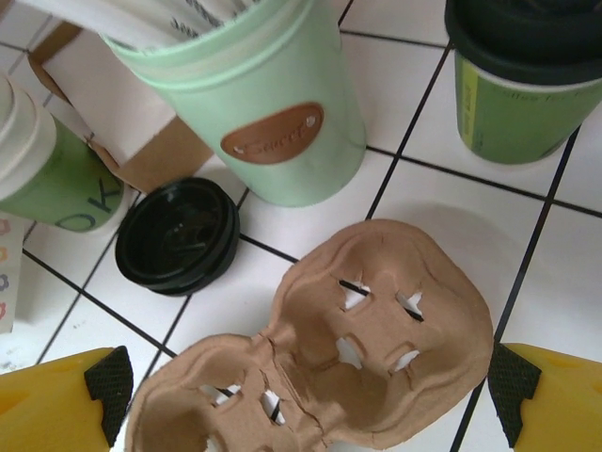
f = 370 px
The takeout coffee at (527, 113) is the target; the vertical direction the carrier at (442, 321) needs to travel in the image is up.
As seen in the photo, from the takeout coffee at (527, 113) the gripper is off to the left.
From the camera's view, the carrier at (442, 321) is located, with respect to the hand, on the right.
